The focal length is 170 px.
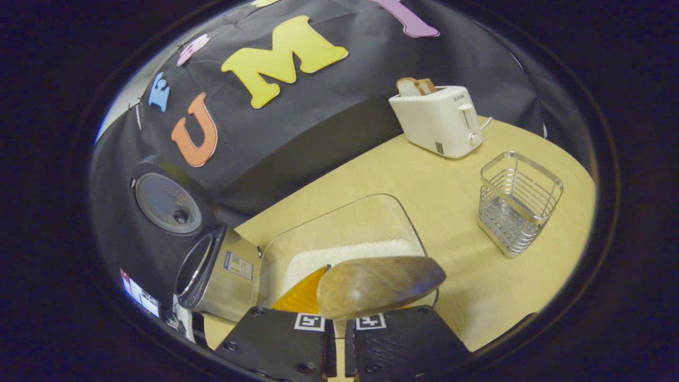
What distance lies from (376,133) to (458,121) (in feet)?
0.973

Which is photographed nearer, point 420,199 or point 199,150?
point 420,199

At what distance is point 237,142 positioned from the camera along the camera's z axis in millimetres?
495

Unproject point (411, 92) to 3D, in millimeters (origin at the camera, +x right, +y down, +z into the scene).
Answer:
(183, -320, 315)

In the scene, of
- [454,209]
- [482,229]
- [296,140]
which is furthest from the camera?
[296,140]

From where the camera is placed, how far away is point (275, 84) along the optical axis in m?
0.381

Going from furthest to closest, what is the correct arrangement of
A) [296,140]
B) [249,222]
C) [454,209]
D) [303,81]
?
[249,222] → [296,140] → [303,81] → [454,209]

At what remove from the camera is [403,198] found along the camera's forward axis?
1.091 ft

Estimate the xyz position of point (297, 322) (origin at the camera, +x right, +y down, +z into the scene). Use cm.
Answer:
(-2.0, 6.5, 6.7)

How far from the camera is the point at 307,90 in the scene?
1.338ft

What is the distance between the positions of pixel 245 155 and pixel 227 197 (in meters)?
0.233

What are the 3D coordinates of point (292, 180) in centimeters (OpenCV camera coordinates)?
(-16.5, -11.1, 61.8)

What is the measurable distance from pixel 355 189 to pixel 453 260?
308mm

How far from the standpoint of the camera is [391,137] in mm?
528

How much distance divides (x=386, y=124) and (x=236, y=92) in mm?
517

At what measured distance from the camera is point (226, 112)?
1.368ft

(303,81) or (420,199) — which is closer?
(420,199)

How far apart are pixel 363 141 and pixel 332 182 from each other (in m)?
0.186

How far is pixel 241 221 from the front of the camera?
71.4 centimetres

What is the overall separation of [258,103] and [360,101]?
12.61 inches

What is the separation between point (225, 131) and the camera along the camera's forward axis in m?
0.461

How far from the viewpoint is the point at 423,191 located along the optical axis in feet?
1.041

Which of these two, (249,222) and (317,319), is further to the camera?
(249,222)
